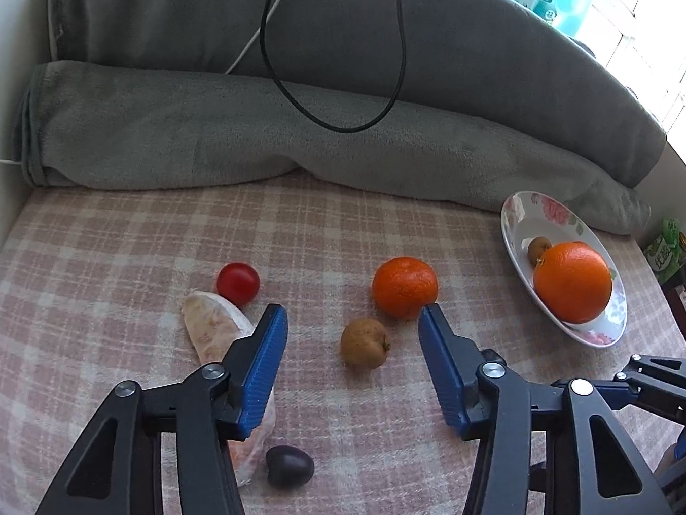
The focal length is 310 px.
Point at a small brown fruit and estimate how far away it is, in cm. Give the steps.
Pixel: (364, 342)
Endpoints: (340, 344), (389, 344)
Apparent size = 389 - 340 = 49 px
Actual size ~ 2.6 cm
Depth = focal length * actual size / apparent size = 310 * 2.6 / 49 = 16.4 cm
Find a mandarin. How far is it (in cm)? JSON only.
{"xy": [404, 287], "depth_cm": 17.7}
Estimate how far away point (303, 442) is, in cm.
13.2
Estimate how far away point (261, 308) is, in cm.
17.7
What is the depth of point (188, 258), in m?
0.18
